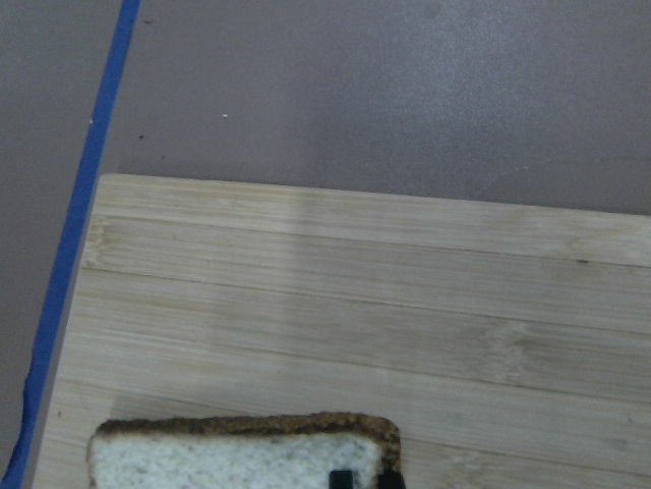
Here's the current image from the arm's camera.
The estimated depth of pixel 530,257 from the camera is 17.2 cm.
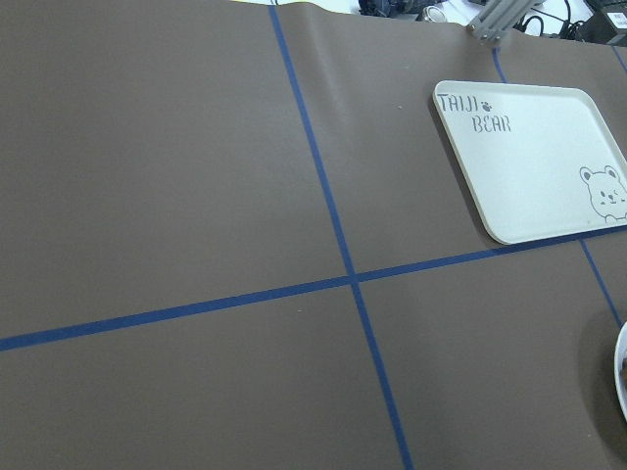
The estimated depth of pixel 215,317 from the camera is 42.8 cm.
